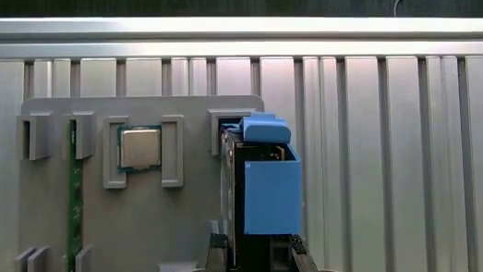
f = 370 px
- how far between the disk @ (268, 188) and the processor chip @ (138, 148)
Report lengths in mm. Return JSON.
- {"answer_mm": 197}
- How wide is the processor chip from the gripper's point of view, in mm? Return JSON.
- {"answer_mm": 32}
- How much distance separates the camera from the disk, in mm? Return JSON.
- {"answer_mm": 125}
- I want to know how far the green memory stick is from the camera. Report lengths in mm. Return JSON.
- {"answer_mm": 286}
